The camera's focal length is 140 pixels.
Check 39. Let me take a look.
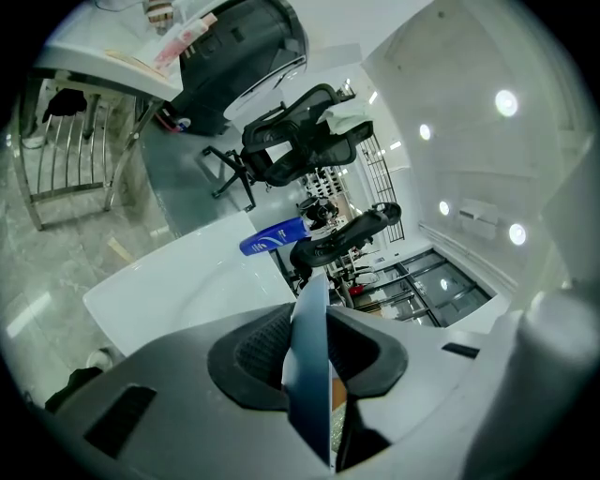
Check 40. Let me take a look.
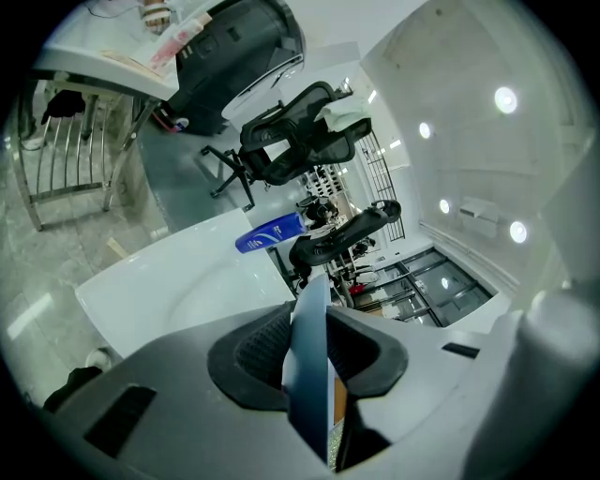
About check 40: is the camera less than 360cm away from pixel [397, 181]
no

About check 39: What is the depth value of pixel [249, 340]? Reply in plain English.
Looking through the camera, pixel [249, 340] is about 6.3cm away.

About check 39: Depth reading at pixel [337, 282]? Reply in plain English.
The photo places pixel [337, 282] at a depth of 89.5cm.

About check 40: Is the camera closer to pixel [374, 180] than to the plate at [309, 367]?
no

